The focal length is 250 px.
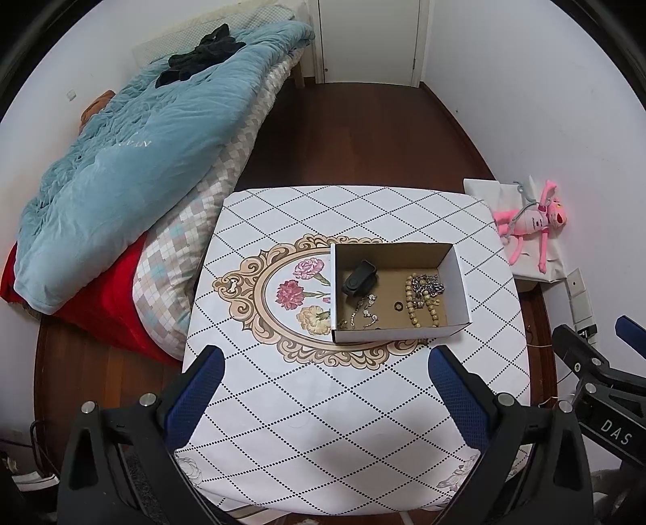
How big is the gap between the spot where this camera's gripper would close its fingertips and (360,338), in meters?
0.192

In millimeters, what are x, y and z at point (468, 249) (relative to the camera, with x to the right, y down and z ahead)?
(259, -45, 393)

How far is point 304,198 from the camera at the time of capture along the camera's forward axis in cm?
45.9

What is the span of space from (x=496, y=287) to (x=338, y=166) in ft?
3.192

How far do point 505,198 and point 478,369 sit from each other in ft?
2.542

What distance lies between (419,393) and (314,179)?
1018 millimetres

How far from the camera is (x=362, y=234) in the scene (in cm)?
41.6

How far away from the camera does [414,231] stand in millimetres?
413

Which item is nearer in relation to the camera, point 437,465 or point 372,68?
point 437,465

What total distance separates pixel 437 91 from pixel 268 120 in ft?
4.315

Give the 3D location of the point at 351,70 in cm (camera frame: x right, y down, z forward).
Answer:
(23.0, -173.2, 156.9)

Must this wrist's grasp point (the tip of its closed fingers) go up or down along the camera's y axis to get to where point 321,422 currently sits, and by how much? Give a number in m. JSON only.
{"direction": "down", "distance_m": 0.161}

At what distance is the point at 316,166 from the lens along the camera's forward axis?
1.132 m

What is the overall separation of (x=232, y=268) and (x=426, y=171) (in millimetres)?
1095

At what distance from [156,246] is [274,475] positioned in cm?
43.3

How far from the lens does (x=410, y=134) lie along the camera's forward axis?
1.256 metres

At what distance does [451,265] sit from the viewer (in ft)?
1.066

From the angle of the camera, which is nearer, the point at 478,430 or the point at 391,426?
the point at 478,430

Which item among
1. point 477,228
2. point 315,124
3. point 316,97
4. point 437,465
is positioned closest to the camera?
point 437,465

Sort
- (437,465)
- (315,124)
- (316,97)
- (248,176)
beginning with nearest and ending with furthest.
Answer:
1. (437,465)
2. (248,176)
3. (315,124)
4. (316,97)

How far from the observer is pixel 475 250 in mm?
390

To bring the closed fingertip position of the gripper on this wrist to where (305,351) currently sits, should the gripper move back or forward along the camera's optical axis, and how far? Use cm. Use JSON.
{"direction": "forward", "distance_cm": 20.3}

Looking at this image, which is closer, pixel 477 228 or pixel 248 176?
pixel 477 228

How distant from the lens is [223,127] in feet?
1.547

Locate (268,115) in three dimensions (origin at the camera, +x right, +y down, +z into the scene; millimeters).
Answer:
(-382, -1089, 1420)

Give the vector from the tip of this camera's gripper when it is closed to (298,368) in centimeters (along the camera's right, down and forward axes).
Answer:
(-3.6, 9.4, 19.3)

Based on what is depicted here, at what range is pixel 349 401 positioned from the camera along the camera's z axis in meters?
0.299
